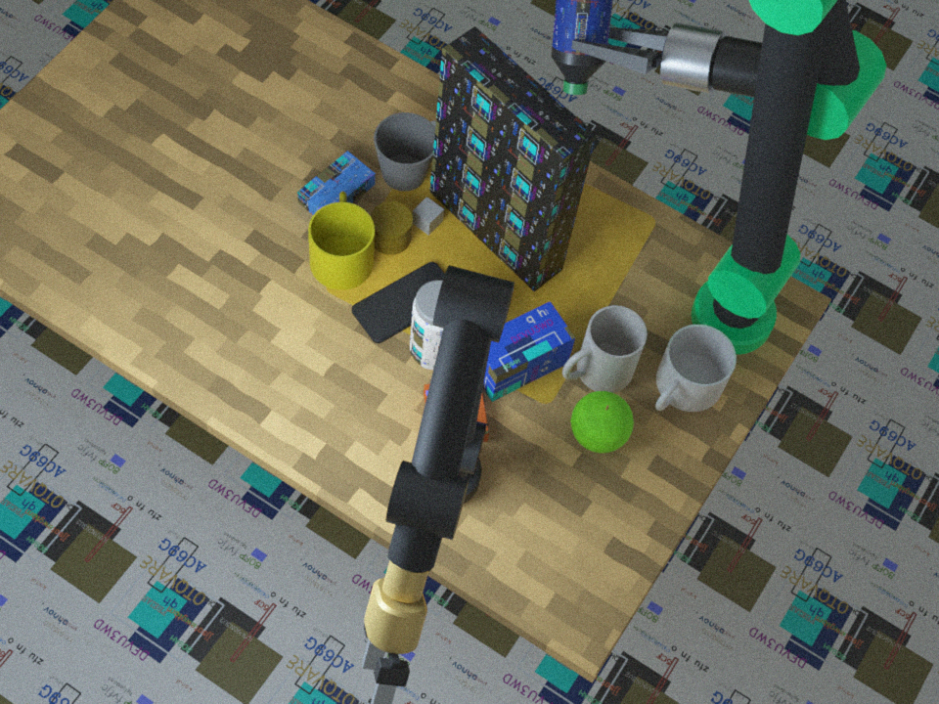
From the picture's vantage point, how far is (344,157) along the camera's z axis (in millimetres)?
2129

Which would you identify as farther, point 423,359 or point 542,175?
point 423,359

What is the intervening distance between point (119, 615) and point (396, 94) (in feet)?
3.40

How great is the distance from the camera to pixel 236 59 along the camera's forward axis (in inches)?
87.91

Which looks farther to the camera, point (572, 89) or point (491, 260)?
point (491, 260)

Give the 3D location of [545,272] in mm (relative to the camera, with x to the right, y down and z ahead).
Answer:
(104, -109, 2054)

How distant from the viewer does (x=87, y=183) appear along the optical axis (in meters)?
2.11

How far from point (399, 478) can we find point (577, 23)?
627mm

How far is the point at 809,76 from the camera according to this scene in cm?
161.9

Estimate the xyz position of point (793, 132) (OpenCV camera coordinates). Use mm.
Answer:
(367, -248, 1691)

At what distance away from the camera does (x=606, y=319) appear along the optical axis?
1986 millimetres

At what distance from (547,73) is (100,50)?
4.002ft

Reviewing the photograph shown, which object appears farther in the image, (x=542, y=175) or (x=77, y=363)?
(x=77, y=363)

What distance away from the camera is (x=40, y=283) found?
2.03 m

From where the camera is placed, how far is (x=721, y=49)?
1.73m

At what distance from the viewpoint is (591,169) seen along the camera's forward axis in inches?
86.08

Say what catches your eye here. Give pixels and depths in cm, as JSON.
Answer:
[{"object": "cylinder", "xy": [391, 227], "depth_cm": 205.9}, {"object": "cube", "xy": [427, 216], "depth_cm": 209.1}]

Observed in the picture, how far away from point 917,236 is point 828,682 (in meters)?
0.98
